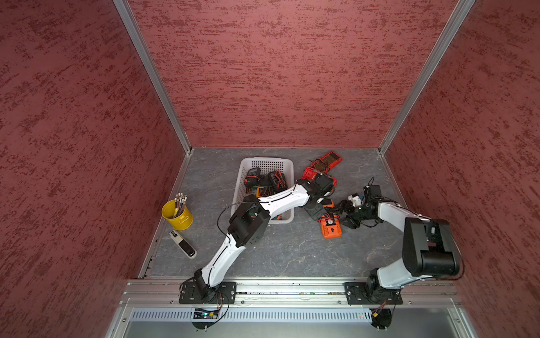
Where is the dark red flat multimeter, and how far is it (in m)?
(327, 161), 1.128 m
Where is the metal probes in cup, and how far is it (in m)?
(180, 199), 0.809 m
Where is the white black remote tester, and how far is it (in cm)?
(179, 240), 83.1 cm
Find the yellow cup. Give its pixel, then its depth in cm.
(182, 222), 85.8 cm
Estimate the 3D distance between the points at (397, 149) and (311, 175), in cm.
52.8
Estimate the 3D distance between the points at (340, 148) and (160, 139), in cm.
99.7
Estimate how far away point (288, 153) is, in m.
1.219
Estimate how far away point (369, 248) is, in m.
0.867
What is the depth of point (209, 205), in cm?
98.8
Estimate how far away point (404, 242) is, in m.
0.511
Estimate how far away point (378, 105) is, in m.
1.046
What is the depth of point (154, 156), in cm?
93.7
